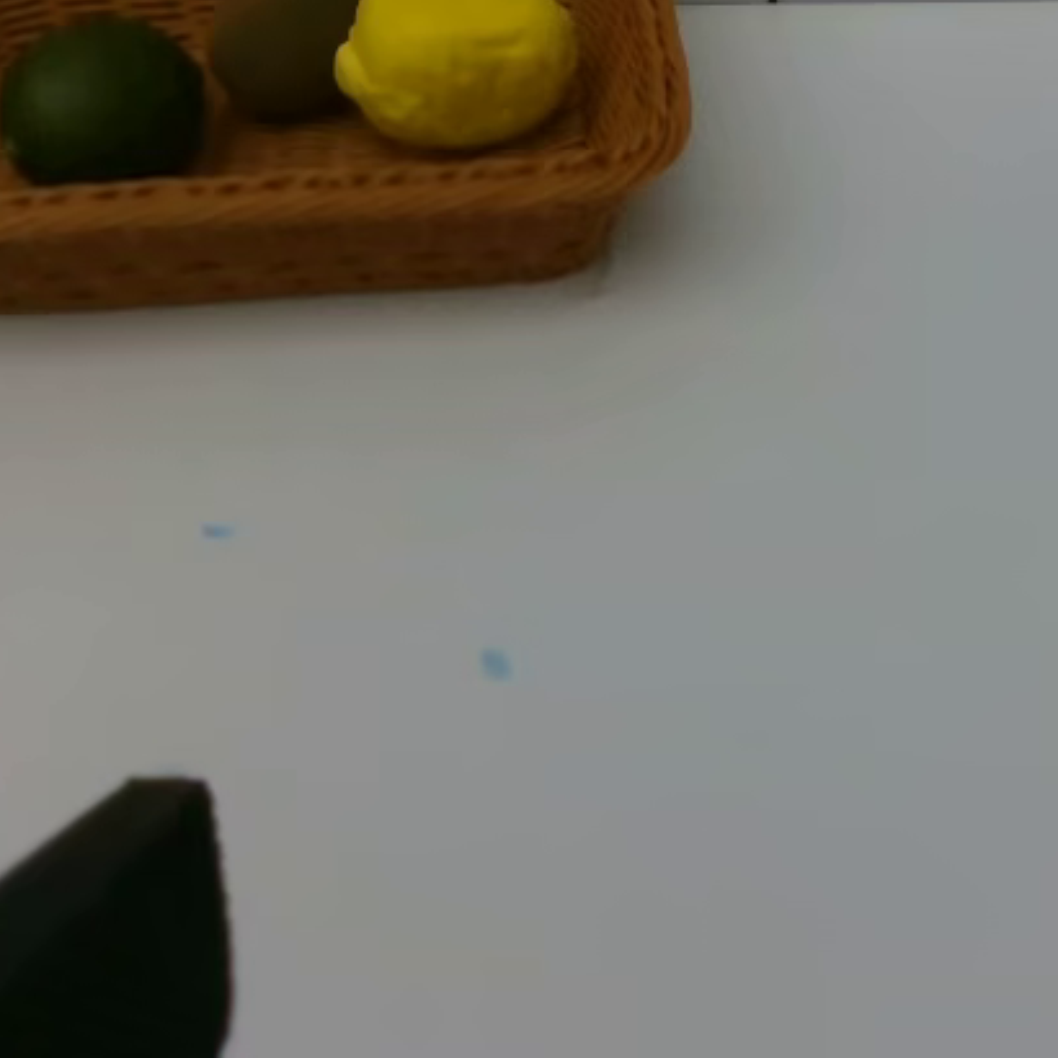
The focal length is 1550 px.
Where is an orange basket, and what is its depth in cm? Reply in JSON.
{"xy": [287, 207], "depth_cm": 47.9}
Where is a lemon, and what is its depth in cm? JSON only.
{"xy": [460, 52], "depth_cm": 53.8}
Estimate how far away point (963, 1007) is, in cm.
38.3
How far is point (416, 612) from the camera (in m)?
0.454
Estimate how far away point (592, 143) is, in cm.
58.3
